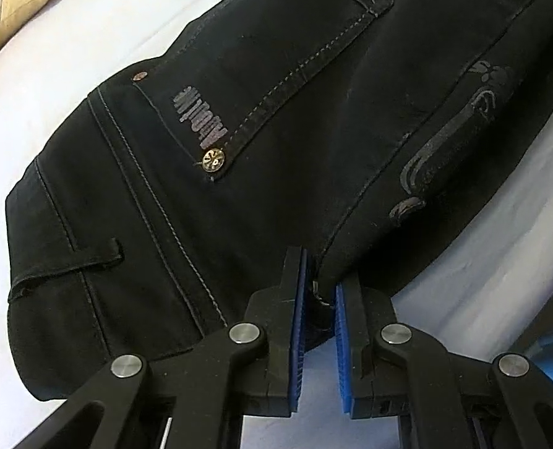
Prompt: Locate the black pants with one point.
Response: (305, 85)

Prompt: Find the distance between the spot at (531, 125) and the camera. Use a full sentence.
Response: The scene depth at the spot at (531, 125) is 125 millimeters.

